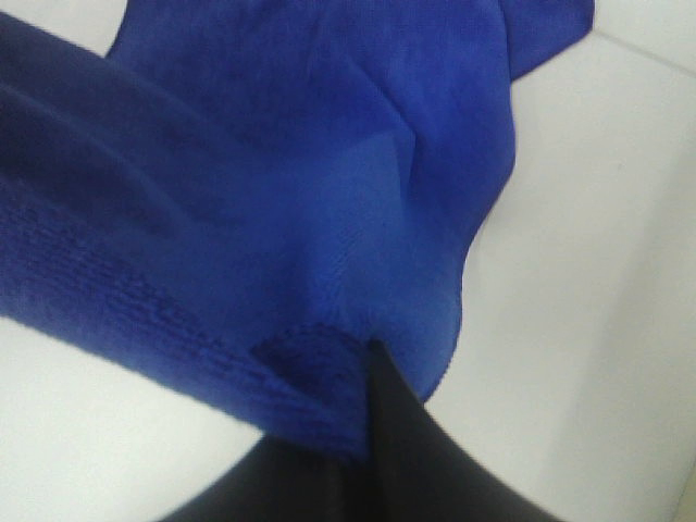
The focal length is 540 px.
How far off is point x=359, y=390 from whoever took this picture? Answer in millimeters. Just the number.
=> 95
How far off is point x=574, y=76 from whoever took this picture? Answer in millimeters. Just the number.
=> 393
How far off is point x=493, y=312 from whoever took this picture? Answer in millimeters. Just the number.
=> 383
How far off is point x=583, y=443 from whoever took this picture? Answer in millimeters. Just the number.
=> 372
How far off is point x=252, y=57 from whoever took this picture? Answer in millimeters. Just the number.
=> 389
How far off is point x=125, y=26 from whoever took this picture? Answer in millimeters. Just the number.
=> 411
